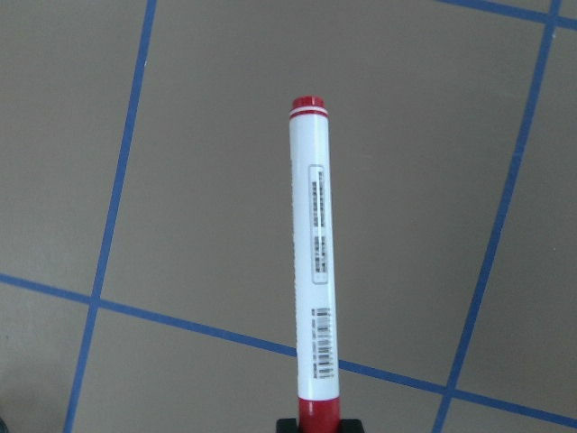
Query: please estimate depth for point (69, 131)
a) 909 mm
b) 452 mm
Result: b) 452 mm
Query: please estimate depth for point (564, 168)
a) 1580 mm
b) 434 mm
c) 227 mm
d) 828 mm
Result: b) 434 mm
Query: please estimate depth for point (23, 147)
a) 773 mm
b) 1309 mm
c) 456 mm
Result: c) 456 mm
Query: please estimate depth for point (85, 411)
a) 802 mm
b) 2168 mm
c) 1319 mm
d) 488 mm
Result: d) 488 mm
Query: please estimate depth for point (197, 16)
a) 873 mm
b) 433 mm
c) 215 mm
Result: b) 433 mm
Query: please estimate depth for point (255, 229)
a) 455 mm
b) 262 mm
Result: a) 455 mm
